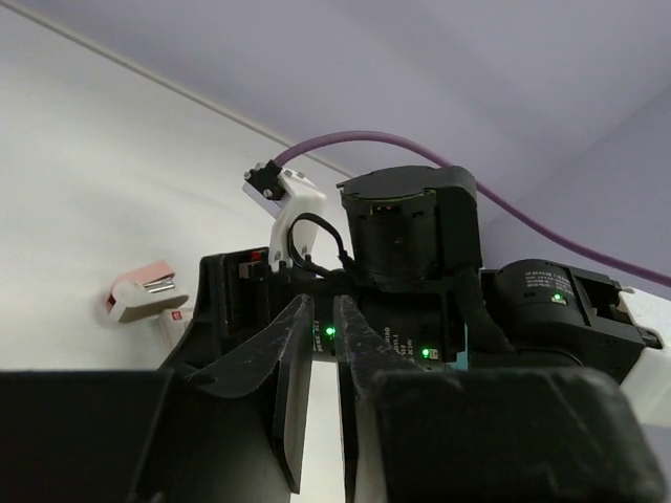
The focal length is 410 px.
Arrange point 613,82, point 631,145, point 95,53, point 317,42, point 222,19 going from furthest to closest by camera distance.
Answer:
point 631,145 → point 613,82 → point 317,42 → point 222,19 → point 95,53

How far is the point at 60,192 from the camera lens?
36.3 cm

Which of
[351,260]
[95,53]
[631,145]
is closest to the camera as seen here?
[351,260]

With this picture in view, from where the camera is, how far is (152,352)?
12.94 inches

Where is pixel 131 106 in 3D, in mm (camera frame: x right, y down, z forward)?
(-252, -184, 495)

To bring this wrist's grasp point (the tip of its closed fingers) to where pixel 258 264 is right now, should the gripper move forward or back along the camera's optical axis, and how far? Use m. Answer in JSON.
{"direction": "forward", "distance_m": 0.098}

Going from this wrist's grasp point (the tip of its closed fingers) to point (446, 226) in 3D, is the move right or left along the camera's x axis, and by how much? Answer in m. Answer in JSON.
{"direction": "right", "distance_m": 0.059}

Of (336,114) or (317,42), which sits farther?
(336,114)

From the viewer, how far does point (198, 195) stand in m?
0.48

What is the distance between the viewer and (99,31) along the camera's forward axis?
531mm

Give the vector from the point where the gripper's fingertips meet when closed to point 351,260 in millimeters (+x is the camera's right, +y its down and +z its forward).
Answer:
(13, -15, 79)

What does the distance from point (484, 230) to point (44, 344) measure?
0.97 m

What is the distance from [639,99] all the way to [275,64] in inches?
28.46

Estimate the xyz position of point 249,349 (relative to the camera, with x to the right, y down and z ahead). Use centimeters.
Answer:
(-2.0, 2.1, 9.3)

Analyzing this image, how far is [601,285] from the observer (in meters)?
0.23

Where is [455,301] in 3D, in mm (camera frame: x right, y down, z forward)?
(62, 23, 217)

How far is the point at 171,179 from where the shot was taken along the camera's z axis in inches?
18.27

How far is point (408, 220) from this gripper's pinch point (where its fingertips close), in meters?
0.07

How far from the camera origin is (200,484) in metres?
0.05

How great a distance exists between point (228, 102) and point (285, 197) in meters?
0.45

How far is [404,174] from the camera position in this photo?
0.22 m

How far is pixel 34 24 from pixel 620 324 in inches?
25.38

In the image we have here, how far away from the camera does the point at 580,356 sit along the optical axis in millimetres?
199

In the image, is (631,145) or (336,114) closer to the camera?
(336,114)

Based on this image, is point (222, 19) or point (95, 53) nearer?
point (95, 53)

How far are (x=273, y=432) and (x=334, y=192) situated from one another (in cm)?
63.6

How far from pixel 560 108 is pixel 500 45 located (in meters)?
0.21
